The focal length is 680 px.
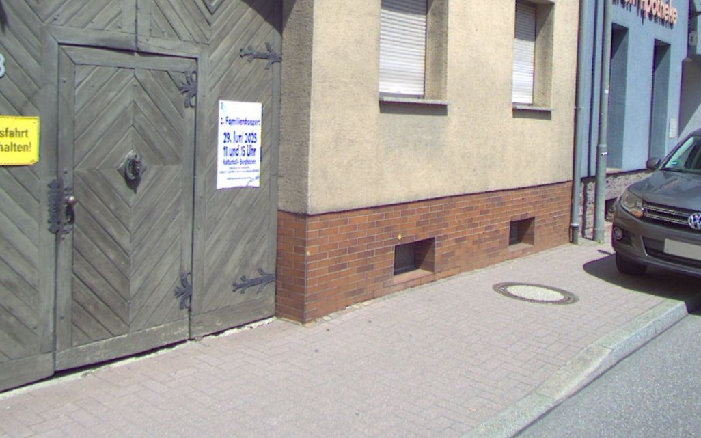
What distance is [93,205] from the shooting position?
3927 mm

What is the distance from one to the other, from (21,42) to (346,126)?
8.24 feet

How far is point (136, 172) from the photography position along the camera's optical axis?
4106 mm

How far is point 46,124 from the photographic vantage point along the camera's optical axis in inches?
143

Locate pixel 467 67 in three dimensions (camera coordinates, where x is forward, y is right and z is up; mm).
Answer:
(6641, 1145, 1428)

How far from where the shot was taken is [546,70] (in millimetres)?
8385

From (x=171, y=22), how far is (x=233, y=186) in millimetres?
1198

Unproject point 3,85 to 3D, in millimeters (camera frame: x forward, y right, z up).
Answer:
(3426, -1848, 677)

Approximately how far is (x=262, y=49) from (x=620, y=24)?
749 cm

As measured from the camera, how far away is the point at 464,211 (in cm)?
686

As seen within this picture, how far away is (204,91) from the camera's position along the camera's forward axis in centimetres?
446

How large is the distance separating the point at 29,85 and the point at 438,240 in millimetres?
4028

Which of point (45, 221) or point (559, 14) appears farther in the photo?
point (559, 14)

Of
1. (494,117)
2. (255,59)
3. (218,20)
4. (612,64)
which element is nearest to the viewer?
(218,20)

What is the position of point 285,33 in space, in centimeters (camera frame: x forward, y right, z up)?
(501, -49, 135)

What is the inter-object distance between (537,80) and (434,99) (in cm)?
286

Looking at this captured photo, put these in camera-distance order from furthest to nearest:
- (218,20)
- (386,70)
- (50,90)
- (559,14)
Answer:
(559,14) → (386,70) → (218,20) → (50,90)

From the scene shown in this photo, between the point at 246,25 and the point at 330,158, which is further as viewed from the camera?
the point at 330,158

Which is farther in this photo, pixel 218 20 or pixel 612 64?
pixel 612 64

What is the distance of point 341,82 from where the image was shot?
16.8ft

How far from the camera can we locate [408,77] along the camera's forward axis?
632 cm

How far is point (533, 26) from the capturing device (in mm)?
8297

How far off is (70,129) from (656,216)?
5454mm
